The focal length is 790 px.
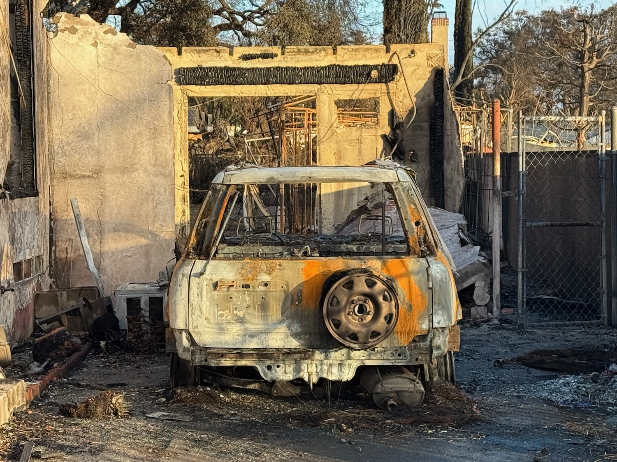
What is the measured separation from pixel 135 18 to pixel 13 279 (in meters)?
11.9

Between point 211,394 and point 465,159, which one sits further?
point 465,159

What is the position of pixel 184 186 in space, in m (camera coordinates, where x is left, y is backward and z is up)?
(1.78, -11.32, 0.64)

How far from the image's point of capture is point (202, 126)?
60.9 feet

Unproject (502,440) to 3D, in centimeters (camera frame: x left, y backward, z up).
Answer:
(-121, -493, -131)

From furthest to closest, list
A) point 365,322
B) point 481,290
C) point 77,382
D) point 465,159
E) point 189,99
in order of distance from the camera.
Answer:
point 189,99 → point 465,159 → point 481,290 → point 77,382 → point 365,322

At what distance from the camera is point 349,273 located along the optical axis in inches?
205

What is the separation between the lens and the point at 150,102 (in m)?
11.1

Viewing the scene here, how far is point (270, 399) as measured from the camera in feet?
19.7

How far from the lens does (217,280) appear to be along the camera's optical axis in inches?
211

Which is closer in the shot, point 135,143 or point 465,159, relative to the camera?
point 135,143

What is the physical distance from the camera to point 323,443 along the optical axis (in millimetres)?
4898

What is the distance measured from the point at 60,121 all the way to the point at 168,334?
6.34 metres

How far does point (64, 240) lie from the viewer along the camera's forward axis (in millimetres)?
10930

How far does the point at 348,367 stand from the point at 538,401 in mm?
1617

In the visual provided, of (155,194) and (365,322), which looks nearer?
(365,322)

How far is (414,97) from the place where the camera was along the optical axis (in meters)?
11.5

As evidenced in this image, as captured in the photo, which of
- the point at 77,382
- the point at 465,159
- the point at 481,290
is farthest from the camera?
the point at 465,159

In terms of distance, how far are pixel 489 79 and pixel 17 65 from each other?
31546 mm

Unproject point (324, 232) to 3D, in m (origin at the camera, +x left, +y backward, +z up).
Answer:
(-0.24, -11.55, -0.02)

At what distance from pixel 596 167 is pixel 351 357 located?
17.4ft

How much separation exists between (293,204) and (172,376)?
19.9 feet

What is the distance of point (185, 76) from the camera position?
1126cm
